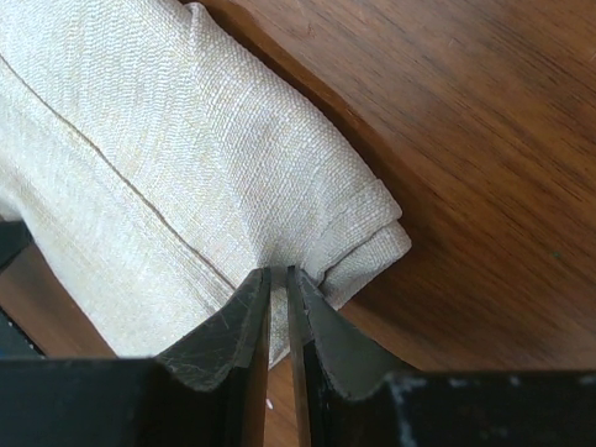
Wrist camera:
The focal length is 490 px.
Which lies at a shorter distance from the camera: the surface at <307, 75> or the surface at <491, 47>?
I'd say the surface at <491, 47>.
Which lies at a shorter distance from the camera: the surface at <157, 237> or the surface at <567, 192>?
I'd say the surface at <567, 192>.
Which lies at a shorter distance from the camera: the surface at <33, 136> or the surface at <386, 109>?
I'd say the surface at <386, 109>.
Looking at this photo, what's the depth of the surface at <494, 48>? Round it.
It's 0.10 m away.
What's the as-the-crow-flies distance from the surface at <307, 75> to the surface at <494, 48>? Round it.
Straight line: 0.04 m.
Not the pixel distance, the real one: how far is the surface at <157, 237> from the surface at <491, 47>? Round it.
Looks like 0.12 m.
